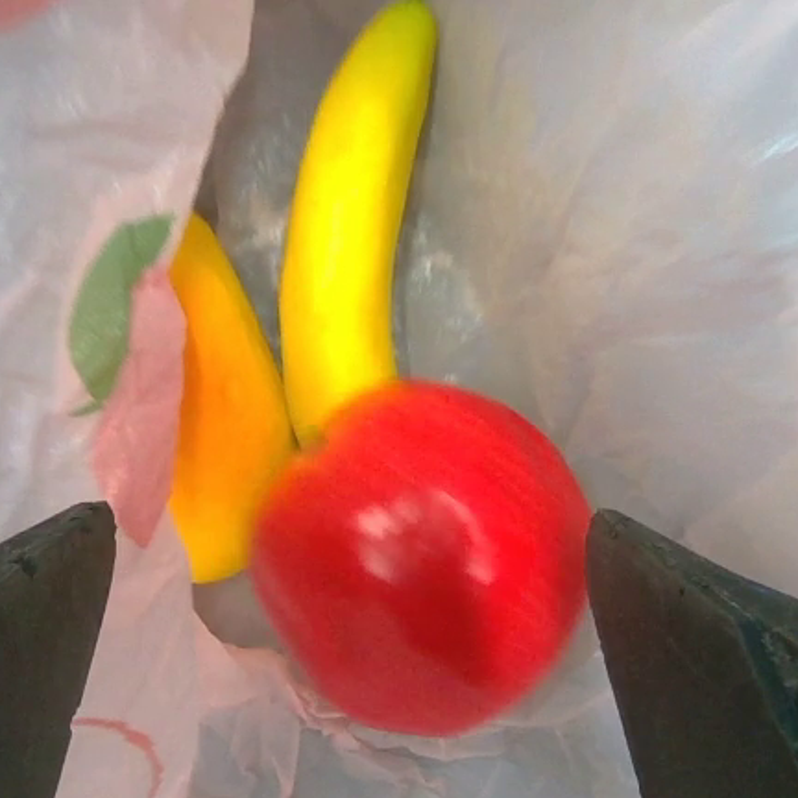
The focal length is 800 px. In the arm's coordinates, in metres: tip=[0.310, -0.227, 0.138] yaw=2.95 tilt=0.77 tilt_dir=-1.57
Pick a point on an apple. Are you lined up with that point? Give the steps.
Apple: pixel (423, 516)
Where the gripper would land if it went straight down: (363, 506)
Gap right in the image: about 0.013 m
Gap up in the image: about -0.002 m
Image right, in the arm's axes = (cos(yaw), sin(yaw)) = (cos(2.95), sin(2.95)) = (-0.982, 0.190)
Image up, in the arm's axes = (-sin(yaw), cos(yaw)) = (-0.190, -0.982)
Move = gap right * image right + gap up * image up = 0.013 * (-0.982, 0.190) + (-0.002) * (-0.190, -0.982) = (-0.012, 0.004) m
Goal = tip + move = (0.310, -0.227) + (-0.012, 0.004) = (0.298, -0.223) m
Distance to move = sqrt((-0.012)^2 + 0.004^2) = 0.013 m
Lined up (within 0.02 m)? 0.013 < 0.02, so yes
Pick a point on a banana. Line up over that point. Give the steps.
Banana: pixel (353, 176)
Where the gripper would land if it went straight down: (363, 506)
Gap right in the image: about -0.009 m
Gap up in the image: about 0.074 m
Image right, in the arm's axes = (cos(yaw), sin(yaw)) = (cos(2.95), sin(2.95)) = (-0.982, 0.190)
Image up, in the arm's axes = (-sin(yaw), cos(yaw)) = (-0.190, -0.982)
Move = gap right * image right + gap up * image up = -0.009 * (-0.982, 0.190) + 0.074 * (-0.190, -0.982) = (-0.005, -0.074) m
Goal = tip + move = (0.310, -0.227) + (-0.005, -0.074) = (0.305, -0.301) m
Distance to move = sqrt((-0.005)^2 + (-0.074)^2) = 0.074 m
Lined up before moving (within 0.02 m)? 0.074 >= 0.02, so no
